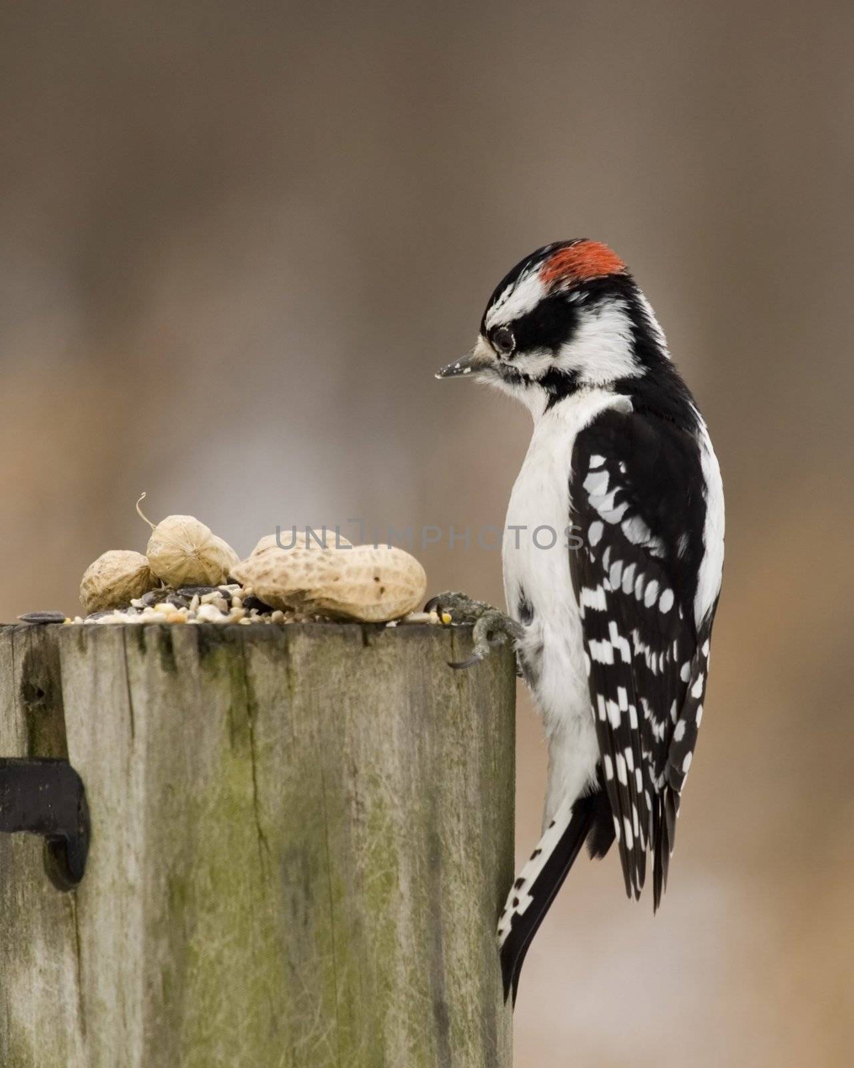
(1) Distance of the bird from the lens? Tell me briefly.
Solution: Somewhere near 322 mm.
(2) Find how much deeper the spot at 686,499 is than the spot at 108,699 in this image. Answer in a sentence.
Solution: The spot at 686,499 is 80 mm farther back.
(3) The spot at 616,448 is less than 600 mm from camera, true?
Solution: Yes
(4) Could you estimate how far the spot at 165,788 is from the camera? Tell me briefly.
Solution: Roughly 254 mm from the viewpoint.
